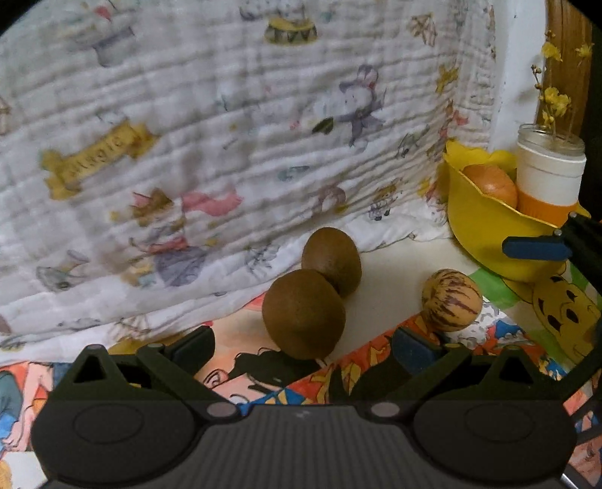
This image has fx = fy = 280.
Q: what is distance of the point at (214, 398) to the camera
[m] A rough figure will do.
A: 0.06 metres
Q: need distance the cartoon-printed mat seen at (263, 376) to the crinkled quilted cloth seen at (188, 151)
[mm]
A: 159 millimetres
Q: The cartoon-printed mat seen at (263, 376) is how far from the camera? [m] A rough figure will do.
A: 0.19 metres
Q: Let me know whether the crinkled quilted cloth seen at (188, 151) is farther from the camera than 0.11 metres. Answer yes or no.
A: yes
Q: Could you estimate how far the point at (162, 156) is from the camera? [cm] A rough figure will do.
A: 14 centimetres
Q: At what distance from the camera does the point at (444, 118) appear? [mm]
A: 259 millimetres
